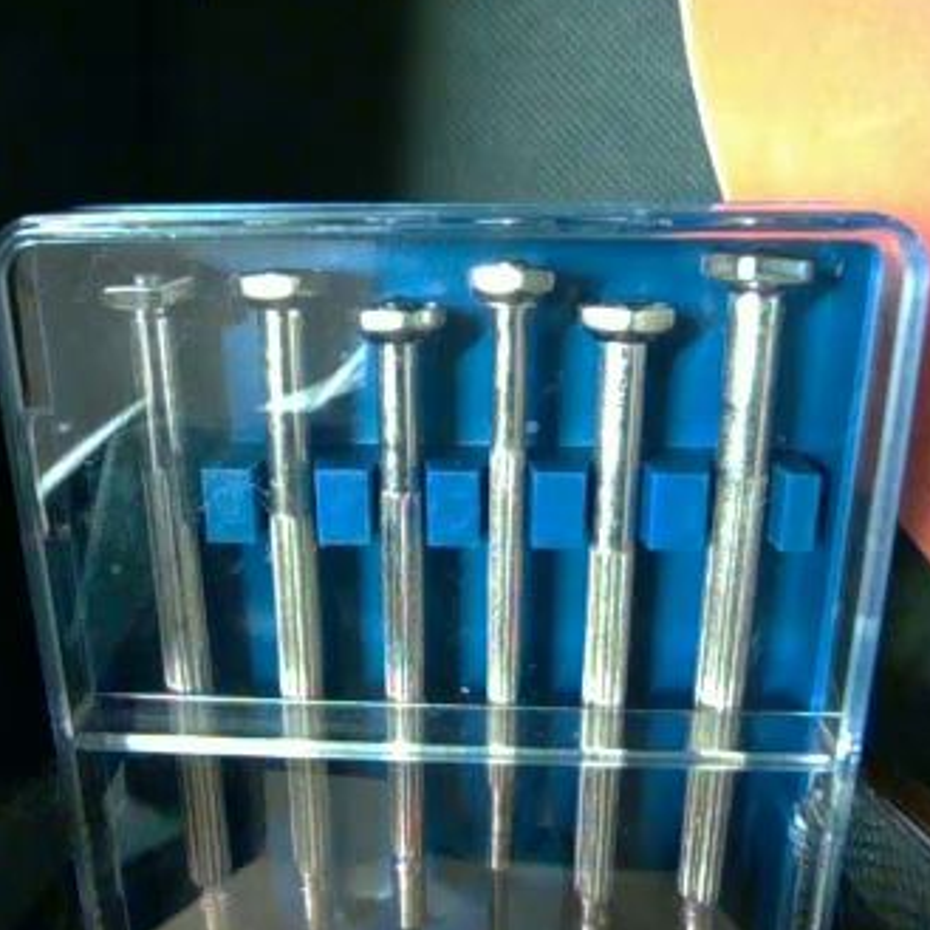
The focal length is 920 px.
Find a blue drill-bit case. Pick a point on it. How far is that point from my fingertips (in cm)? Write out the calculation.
Where the fingertips would meet: pixel (436, 805), depth ≈ 9.5 cm
Blue drill-bit case: pixel (380, 255), depth ≈ 7.4 cm
Forward = object depth - fingertip depth = 7.4 - 9.5 = -2.1 cm
Right of the fingertips ≈ -0.5 cm
Down from the fingertips ≈ -5.2 cm
Distance = √(forward² + right² + down²) = √((-2.1)² + (-0.5)² + (-5.2)²) = 5.6 cm
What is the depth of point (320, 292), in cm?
7.5
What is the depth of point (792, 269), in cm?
7.2
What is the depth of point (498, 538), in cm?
7.9
